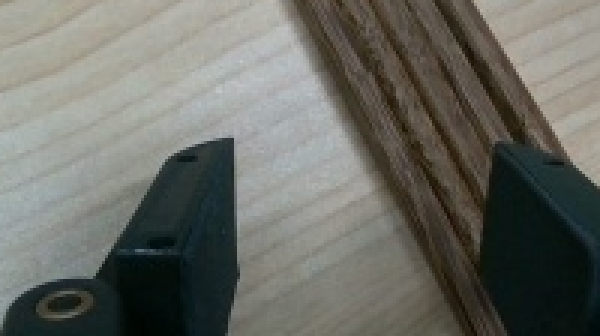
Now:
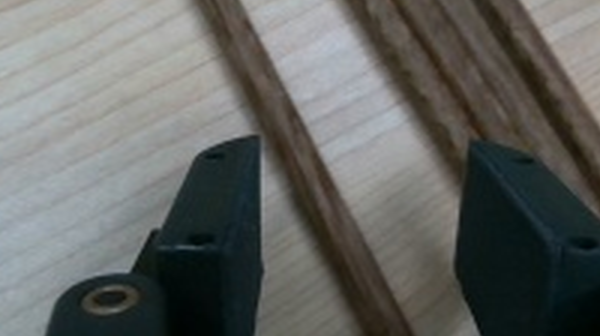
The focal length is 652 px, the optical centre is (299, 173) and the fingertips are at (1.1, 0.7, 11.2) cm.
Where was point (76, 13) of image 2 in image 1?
[90, 92]
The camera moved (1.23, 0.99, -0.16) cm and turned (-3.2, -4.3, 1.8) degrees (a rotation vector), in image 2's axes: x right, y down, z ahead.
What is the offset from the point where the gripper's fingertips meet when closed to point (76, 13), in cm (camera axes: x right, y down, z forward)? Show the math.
Match in image 1: (90, 92)
Lens distortion: small
Corrected for the turn = (90, 92) rotated by (3.2, 4.3, -1.8) degrees = (138, 63)
Shift in x = 138 - 76 = 62 px
Pixels from centre = 138 - 299 = -161 px
Depth = (focal length × move right - pixels from centre × move ahead) / shift = (652 × 1.23 - (-161) × (-0.16)) / 62 = (801.96 - 25.76) / 62 = 776.2 / 62 = 12.5 cm
Right of the camera = (x - centre x) × depth / focal length = (76 - 299) × 12.5 / 652 = -4.3 cm
Down from the camera = (y - centre y) × depth / focal length = (13 - 173) × 12.5 / 652 = -3.1 cm
Offset = (right, down, depth) - fingertips = (-4.3, -3.1, 12.5) - (1.1, 0.7, 11.2) = (-5.4, -3.8, 1.3) cm
If I closed now, would that point be between the fingertips? no
